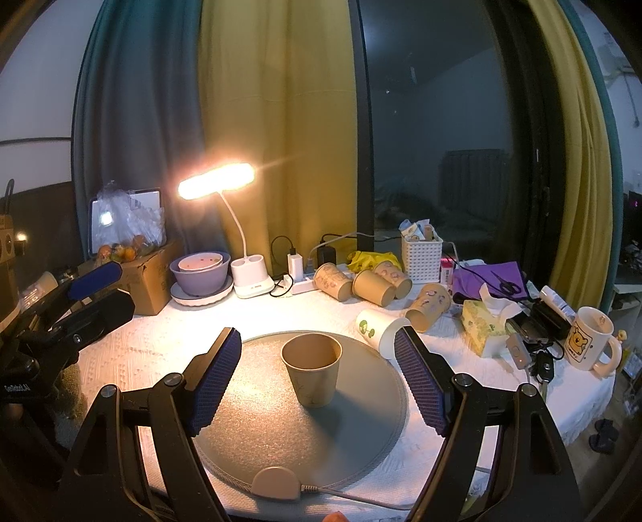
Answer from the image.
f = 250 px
### Is the spot at [237, 137] further away from the camera than the brown cup near [312, 372]? (yes/no)
yes

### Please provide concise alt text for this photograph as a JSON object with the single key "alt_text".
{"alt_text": "Black gripper jaws reach towards a paper cup on a round grey mat, with more cups and a lit lamp on a cluttered table by a dark window."}

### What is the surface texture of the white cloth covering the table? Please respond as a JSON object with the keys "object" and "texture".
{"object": "white tablecloth", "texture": "crinkled"}

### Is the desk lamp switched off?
No, it is lit.

### Which is farther from the spot the photo was taken from, the round grey mat near [361, 422] or the spot at [390, 375]?
the spot at [390, 375]

